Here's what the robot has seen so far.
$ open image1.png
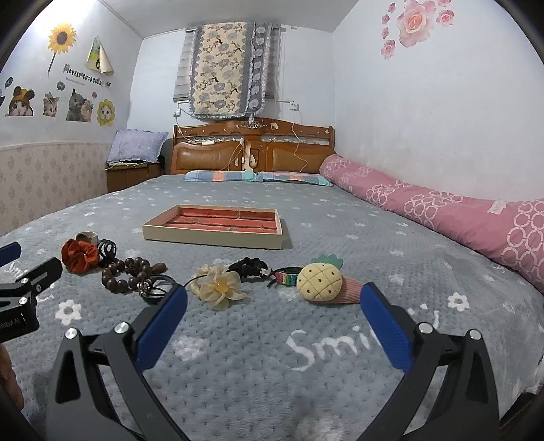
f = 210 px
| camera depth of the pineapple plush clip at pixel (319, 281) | 25.2 centimetres |
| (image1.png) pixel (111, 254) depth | 30.4 centimetres |
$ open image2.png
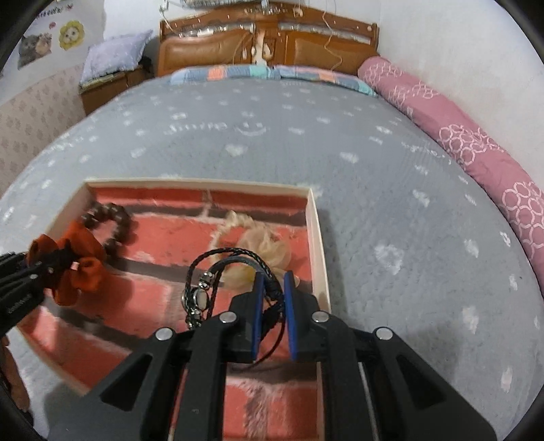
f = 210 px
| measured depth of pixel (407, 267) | 19.4 centimetres |
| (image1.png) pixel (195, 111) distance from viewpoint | 193.5 centimetres |
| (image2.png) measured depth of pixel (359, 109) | 67.0 centimetres |
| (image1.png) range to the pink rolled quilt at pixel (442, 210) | 57.0 centimetres |
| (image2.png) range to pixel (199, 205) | 23.9 centimetres |
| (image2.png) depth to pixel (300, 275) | 18.8 centimetres |
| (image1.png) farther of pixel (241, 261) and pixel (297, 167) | pixel (297, 167) |
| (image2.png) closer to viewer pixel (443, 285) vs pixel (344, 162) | pixel (443, 285) |
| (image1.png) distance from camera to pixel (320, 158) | 207.1 centimetres |
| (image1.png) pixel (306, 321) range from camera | 22.5 centimetres |
